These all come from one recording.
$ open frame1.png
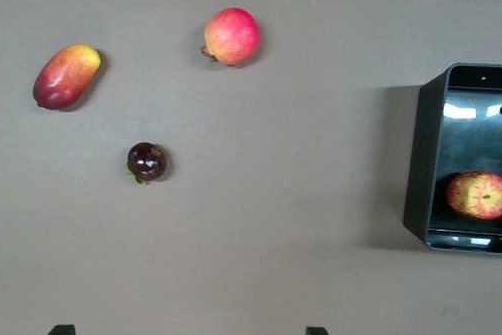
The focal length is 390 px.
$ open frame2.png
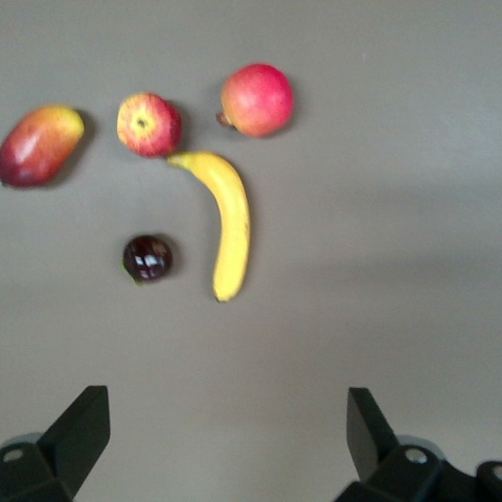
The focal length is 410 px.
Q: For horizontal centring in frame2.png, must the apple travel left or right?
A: right
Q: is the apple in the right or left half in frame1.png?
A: right
